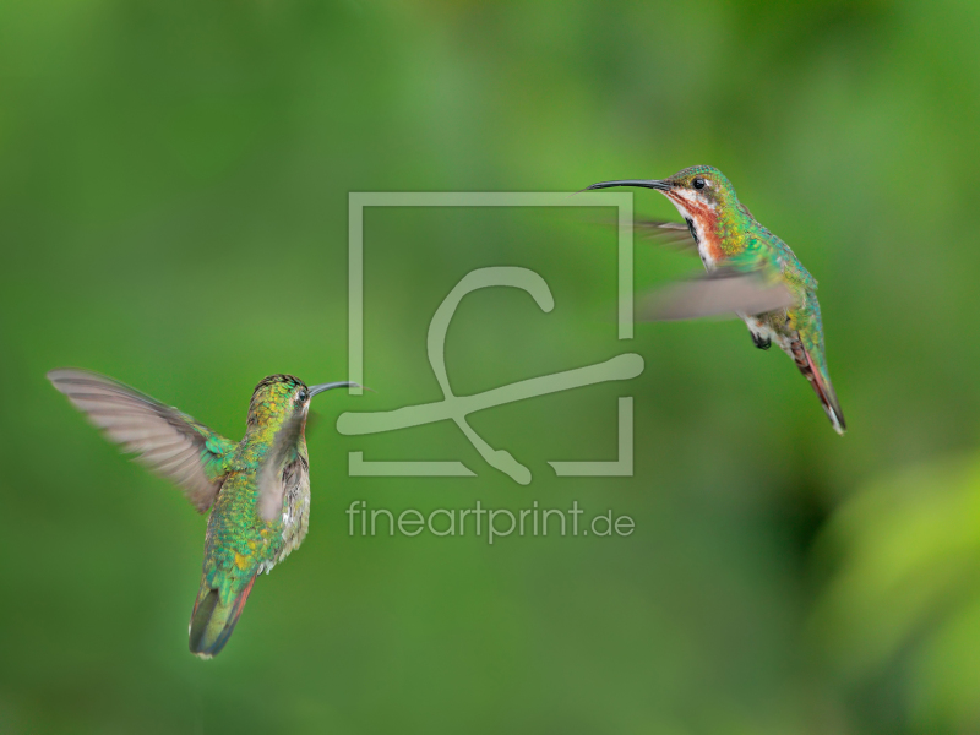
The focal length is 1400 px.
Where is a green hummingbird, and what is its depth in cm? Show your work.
Position in the image: (219, 482)
Opposite edges: (87, 371), (273, 565)
Size in pixels = sqrt((273 - 87)^2 + (565 - 371)^2) = 269 px
True size ≈ 7.9 cm
Depth = focal length * true size / size in pixels = 1400 * 7.9 / 269 = 41.1 cm
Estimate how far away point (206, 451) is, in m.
0.432
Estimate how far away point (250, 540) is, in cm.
42.8
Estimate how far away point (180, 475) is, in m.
0.423
